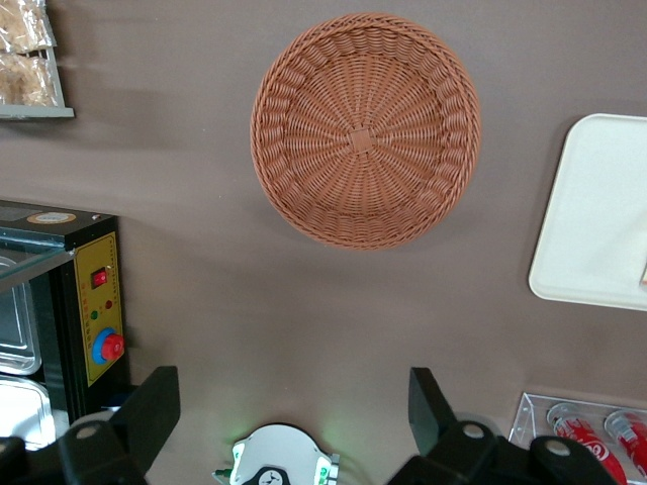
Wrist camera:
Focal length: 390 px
Prompt: What forward distance along the approach axis separates the fingertips from the basket at x=364, y=129?
Response: approximately 404 mm

Prompt: Please report the left/right offset of the basket at x=364, y=129 from the gripper.
Response: right 67 mm

Prompt: how far up or down should you move the gripper, in its own frame, to line up on the basket at x=364, y=129?
Response: up 149 mm

